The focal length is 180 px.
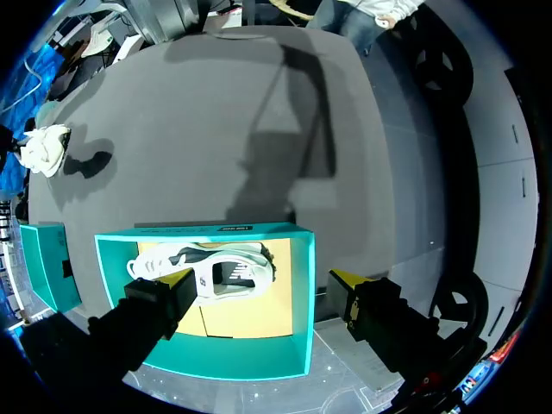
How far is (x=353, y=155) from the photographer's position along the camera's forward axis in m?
0.39

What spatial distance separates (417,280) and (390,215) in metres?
1.42

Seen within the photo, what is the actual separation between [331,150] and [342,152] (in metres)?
0.03

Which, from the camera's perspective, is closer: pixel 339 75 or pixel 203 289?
pixel 203 289

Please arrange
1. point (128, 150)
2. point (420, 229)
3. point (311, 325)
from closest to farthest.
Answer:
1. point (311, 325)
2. point (128, 150)
3. point (420, 229)

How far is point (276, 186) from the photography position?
1.224 feet

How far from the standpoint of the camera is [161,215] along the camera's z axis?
356 mm

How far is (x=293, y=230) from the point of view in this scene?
9.86 inches

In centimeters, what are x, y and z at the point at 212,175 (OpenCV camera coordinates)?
(-11.6, -6.2, 36.5)

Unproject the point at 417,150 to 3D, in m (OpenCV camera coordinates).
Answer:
(1.299, -0.478, 1.138)

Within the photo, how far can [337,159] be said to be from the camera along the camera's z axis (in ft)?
1.25

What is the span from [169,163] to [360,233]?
466 millimetres

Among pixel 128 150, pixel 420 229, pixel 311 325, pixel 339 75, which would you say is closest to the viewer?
pixel 311 325

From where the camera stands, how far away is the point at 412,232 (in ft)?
3.67

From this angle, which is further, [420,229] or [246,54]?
[420,229]

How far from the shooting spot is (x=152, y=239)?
0.22m

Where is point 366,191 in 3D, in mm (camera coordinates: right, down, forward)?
(230, -34, 387)

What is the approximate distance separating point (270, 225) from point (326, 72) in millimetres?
430

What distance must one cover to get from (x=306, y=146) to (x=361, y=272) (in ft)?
1.07

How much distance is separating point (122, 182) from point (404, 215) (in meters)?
1.60

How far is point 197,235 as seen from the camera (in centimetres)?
23.2

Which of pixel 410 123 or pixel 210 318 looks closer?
pixel 210 318

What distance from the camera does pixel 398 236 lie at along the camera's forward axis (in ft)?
3.59
